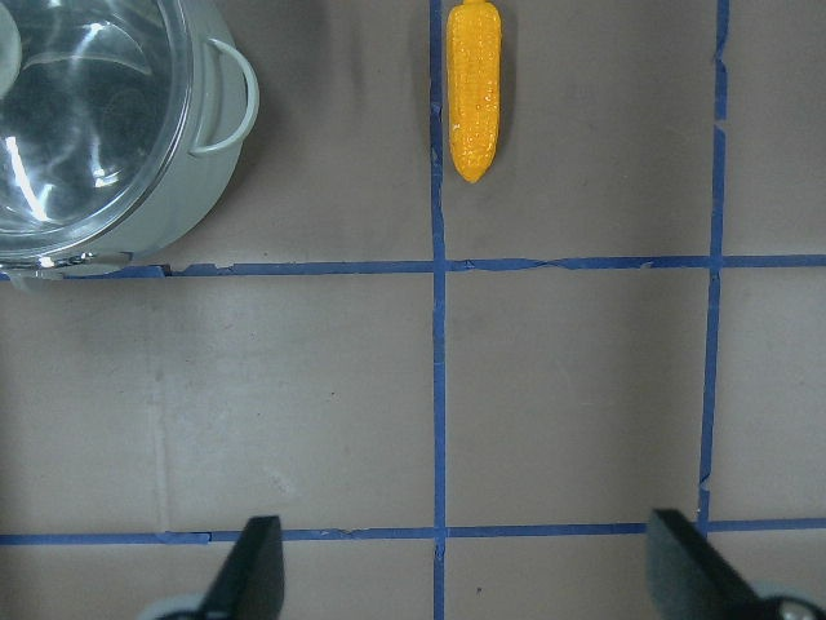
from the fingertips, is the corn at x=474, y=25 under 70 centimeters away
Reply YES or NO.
YES
